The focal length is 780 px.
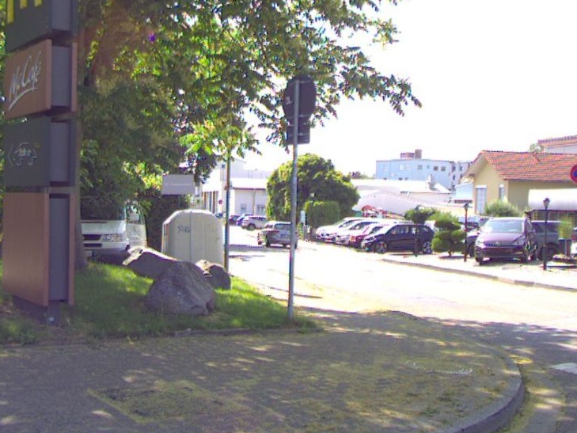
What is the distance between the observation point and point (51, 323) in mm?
7716

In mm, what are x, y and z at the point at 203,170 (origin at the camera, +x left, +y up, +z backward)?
(5537, 2824, -49484)

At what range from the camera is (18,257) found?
311 inches

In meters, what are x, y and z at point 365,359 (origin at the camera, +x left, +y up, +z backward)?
(-0.69, -1.27, -7.33)

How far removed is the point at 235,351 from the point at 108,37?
471 centimetres

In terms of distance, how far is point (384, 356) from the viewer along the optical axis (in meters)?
7.53

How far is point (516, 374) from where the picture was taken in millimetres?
7857

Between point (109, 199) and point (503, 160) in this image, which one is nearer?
point (109, 199)

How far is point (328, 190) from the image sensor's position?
2335 inches

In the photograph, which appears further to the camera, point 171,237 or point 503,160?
point 503,160

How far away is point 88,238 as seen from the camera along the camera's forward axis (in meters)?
17.0

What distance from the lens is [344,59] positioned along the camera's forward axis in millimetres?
13209

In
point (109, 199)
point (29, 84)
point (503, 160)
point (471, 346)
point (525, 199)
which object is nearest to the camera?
point (29, 84)

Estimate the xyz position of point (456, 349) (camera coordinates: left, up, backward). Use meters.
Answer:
(-1.71, -1.32, -8.31)

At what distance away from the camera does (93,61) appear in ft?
32.6

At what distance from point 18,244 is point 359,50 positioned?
7398 mm

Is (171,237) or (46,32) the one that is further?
(171,237)

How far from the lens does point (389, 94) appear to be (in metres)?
12.8

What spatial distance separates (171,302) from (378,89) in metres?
5.60

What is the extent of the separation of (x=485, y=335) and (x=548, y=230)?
88.5ft

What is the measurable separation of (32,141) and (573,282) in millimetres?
15951

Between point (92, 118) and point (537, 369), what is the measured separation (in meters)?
5.74

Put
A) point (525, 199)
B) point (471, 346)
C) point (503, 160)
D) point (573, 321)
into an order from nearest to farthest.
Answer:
point (471, 346) < point (573, 321) < point (525, 199) < point (503, 160)
